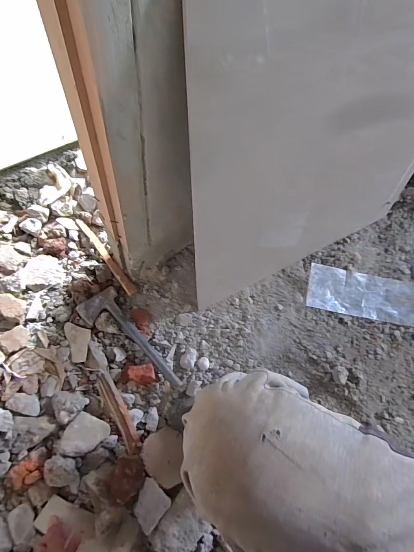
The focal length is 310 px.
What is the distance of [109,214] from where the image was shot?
0.534 metres

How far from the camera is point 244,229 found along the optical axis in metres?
0.803

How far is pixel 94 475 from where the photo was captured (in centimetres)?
57.8

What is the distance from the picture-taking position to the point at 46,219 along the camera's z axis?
788 mm

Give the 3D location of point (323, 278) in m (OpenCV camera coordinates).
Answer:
(0.285, 0.007, 0.799)

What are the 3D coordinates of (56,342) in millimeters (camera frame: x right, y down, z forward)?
(-338, 148, 674)

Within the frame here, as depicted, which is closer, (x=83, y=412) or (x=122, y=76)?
(x=122, y=76)

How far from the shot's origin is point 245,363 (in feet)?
2.335

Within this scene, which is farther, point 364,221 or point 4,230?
point 364,221

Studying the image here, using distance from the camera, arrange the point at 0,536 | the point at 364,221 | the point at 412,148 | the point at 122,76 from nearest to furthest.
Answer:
the point at 122,76
the point at 0,536
the point at 412,148
the point at 364,221

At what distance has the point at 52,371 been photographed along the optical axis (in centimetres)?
65.0

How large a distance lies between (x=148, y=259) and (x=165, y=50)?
0.434m

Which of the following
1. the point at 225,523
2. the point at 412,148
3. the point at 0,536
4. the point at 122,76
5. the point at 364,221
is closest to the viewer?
the point at 225,523

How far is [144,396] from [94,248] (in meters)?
0.382

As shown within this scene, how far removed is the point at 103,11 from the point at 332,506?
424mm

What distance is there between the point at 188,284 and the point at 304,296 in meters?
0.288

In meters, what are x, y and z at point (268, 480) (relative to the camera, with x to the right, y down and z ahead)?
(0.044, 0.150, 0.234)

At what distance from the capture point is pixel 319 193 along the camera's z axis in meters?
0.796

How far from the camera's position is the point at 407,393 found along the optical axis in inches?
29.39

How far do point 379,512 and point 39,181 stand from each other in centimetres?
92.6

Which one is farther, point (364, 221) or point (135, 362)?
point (364, 221)

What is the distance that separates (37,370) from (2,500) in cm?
23.5

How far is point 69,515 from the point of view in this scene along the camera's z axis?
0.554 metres
